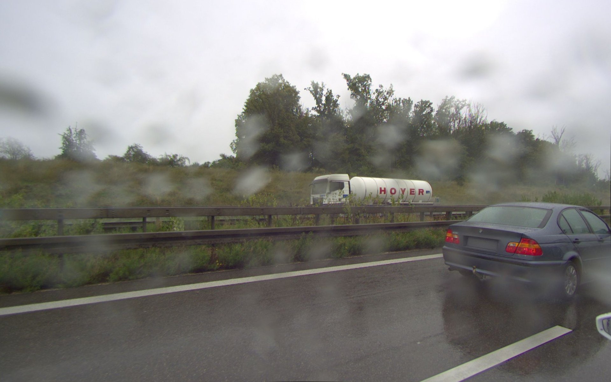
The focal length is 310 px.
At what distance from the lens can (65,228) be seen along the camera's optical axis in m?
6.35

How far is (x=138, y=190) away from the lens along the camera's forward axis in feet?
93.8

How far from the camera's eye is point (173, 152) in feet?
124

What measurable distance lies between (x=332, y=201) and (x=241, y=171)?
3190 centimetres

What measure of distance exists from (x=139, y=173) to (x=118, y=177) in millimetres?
2015

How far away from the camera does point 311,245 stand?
7.36 m

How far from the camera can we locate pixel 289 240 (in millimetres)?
7302

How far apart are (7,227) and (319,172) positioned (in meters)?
41.3

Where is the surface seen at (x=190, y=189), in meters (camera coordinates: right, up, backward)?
(-11.69, 0.33, -31.23)

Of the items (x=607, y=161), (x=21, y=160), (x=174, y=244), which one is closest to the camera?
(x=174, y=244)

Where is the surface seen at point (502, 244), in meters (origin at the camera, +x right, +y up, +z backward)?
(2.74, -0.69, -4.40)

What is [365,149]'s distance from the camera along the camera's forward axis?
66563mm

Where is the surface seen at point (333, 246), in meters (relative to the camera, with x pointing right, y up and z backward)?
(0.62, -1.26, -7.70)

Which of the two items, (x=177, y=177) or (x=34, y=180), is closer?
(x=34, y=180)

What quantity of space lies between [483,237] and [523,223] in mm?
558

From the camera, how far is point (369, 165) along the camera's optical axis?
6180 centimetres

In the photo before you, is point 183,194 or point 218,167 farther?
point 218,167

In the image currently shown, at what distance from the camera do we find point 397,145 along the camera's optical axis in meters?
78.1

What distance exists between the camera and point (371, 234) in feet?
27.3

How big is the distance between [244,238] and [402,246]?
452cm

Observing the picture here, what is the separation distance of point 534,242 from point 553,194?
44.6 feet

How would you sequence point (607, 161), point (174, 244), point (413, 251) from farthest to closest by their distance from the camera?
point (607, 161) → point (413, 251) → point (174, 244)

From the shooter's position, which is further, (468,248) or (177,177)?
(177,177)
